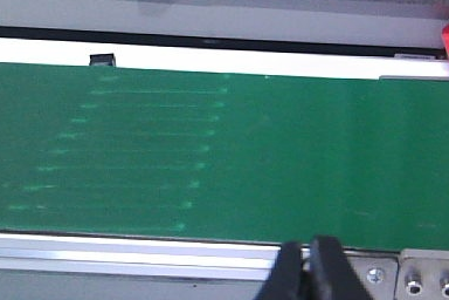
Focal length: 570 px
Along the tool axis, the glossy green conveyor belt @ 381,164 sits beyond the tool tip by 17 centimeters.
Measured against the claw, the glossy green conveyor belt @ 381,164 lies right.
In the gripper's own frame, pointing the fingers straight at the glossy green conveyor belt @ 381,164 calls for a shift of 3 centimeters to the right and 5 centimeters down.
